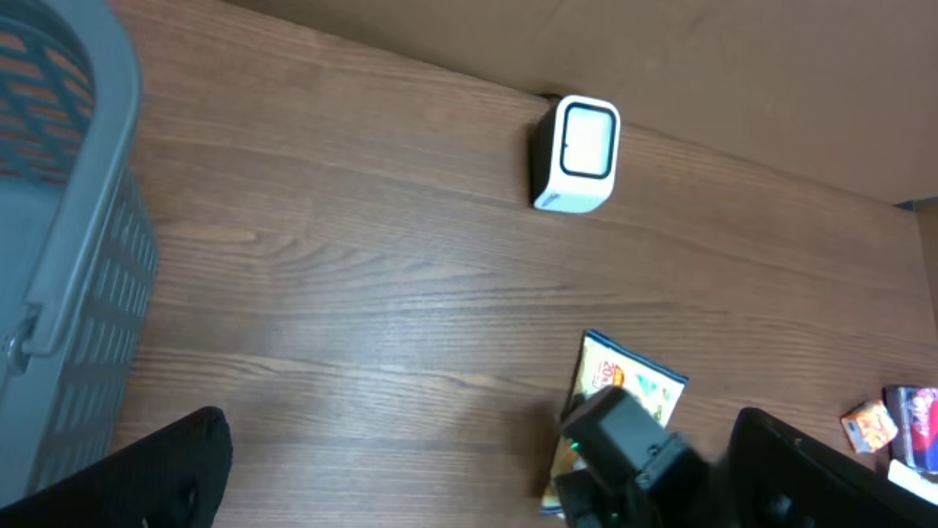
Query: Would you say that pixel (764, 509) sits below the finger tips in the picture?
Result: Yes.
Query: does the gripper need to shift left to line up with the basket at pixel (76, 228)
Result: Yes.
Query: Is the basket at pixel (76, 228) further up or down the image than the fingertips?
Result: Up.
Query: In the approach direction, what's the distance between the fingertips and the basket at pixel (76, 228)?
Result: About 11.0 cm.
